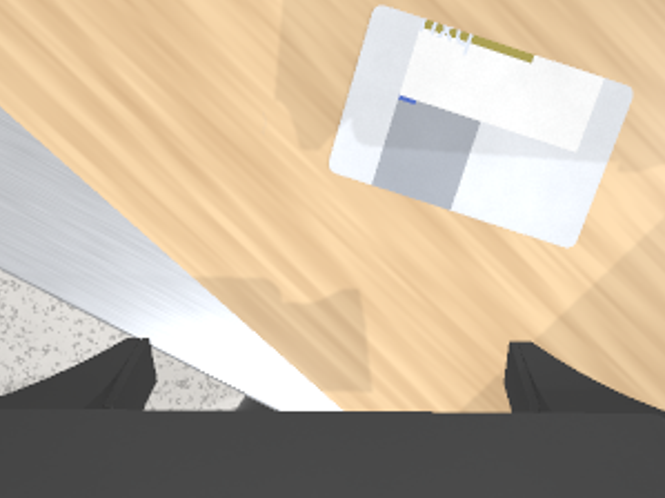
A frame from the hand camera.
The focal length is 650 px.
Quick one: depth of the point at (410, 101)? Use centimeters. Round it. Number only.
21

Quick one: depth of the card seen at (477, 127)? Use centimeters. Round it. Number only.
21

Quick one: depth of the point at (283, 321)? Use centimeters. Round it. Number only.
23

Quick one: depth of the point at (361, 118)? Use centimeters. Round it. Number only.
21

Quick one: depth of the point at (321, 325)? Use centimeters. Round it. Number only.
23

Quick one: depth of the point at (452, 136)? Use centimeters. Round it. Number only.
21

